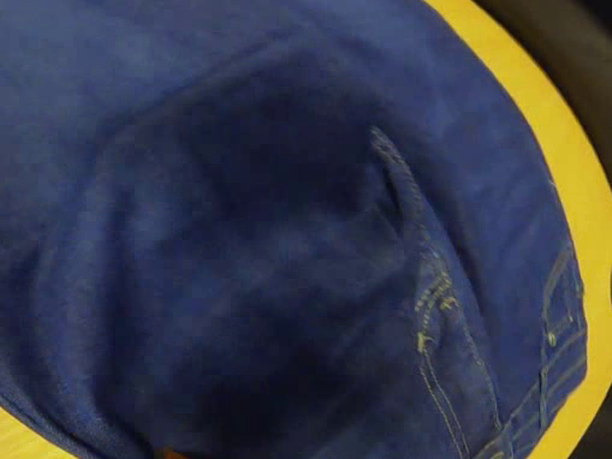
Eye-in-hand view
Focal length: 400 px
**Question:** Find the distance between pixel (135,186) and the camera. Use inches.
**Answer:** From where the picture was taken, pixel (135,186) is about 4.5 in away.

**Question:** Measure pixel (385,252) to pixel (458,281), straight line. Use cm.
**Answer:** Measured point to point, pixel (385,252) and pixel (458,281) are 4.8 cm apart.

